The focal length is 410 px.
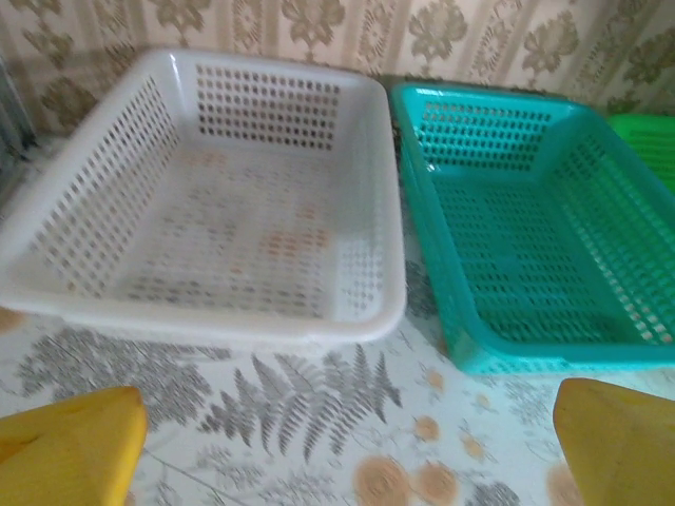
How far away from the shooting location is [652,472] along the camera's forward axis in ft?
0.216

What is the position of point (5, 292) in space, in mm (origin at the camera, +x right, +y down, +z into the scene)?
(-193, 22, 234)

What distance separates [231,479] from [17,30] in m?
0.501

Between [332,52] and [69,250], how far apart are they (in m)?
0.346

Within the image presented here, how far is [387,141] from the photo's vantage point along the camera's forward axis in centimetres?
39.2

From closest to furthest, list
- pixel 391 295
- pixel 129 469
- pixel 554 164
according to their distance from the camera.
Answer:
pixel 129 469 → pixel 391 295 → pixel 554 164

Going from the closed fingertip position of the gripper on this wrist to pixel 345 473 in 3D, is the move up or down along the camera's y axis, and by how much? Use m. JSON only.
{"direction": "down", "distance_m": 0.123}

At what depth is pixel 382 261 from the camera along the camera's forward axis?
0.979 feet

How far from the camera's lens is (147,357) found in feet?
1.075

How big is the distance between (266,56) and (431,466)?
1.475ft

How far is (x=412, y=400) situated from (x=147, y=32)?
0.465 metres

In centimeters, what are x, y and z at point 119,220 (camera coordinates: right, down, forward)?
(-20.0, -3.0, 36.9)

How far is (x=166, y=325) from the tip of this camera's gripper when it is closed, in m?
0.174

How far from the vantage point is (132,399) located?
0.090 metres

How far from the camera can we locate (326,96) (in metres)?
0.480

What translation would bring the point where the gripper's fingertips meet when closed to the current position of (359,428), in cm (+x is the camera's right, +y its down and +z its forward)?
(1.2, 10.0, 22.2)

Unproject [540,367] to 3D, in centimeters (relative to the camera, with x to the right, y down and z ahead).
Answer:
(16.5, 9.4, 33.7)

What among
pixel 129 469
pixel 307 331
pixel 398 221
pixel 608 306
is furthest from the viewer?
pixel 608 306

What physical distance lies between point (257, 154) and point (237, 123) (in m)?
0.044

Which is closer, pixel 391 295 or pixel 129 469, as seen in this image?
pixel 129 469

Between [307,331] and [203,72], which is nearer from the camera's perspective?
[307,331]

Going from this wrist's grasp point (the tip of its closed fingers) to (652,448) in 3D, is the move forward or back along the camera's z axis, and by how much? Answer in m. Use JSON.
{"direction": "back", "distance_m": 0.028}

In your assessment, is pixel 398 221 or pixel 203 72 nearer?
pixel 398 221

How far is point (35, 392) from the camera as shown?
0.979 feet

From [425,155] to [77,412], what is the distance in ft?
1.635

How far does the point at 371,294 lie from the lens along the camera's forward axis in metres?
0.300

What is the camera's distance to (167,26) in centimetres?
44.2
